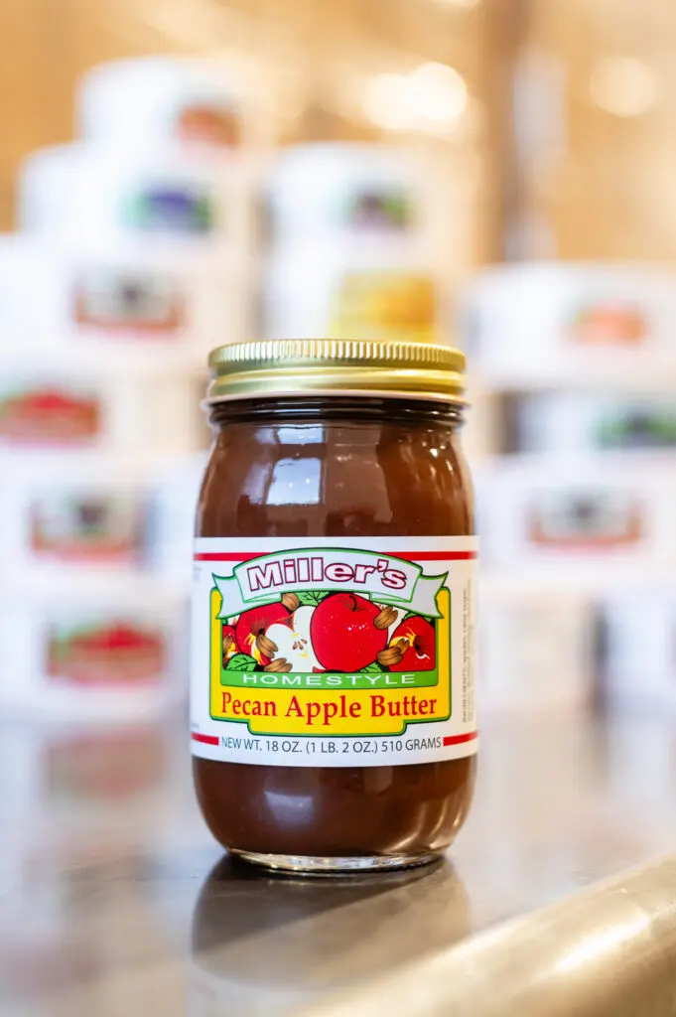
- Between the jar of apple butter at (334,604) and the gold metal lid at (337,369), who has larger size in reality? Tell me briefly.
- The jar of apple butter.
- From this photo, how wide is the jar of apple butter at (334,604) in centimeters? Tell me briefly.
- Around 7.0 centimeters across.
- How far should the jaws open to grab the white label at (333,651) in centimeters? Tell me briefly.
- Maybe 7.1 centimeters.
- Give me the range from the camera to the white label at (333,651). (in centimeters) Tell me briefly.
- Its depth is about 49.4 centimeters.
